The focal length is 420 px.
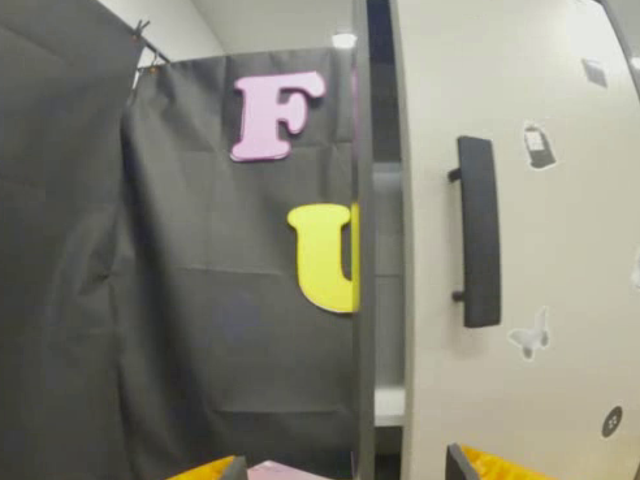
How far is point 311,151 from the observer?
123.7cm

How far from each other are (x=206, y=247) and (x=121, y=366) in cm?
46.1

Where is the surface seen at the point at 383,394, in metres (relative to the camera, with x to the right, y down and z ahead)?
(0.072, 0.204, 0.446)

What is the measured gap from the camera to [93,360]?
0.95 metres

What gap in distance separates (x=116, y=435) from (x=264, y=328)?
0.57 metres

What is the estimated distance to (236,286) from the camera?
1085 mm

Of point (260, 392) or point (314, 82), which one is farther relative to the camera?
point (314, 82)

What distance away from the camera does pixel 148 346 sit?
104.8 centimetres

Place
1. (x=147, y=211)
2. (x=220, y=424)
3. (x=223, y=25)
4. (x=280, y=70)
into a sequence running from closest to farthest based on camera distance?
(x=220, y=424) → (x=147, y=211) → (x=280, y=70) → (x=223, y=25)

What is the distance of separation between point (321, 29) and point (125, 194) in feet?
8.94

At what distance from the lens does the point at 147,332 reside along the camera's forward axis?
1060 millimetres

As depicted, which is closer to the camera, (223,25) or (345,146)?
(345,146)

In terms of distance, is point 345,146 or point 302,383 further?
point 345,146

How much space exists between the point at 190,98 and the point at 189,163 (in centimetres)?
30.4

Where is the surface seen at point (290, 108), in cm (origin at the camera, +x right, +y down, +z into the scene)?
(-9.8, -48.8, 129.5)

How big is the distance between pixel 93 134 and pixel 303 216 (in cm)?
69.8

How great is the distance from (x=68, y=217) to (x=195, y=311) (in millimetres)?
450

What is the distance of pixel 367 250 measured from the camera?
0.44 m

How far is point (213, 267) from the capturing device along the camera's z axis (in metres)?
1.10

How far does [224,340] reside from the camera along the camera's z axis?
3.418ft

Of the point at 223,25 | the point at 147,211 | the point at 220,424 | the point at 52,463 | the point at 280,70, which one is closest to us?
the point at 52,463

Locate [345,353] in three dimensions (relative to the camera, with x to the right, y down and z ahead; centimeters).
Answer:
(6.3, 32.6, 101.4)

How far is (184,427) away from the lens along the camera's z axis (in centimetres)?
99.4
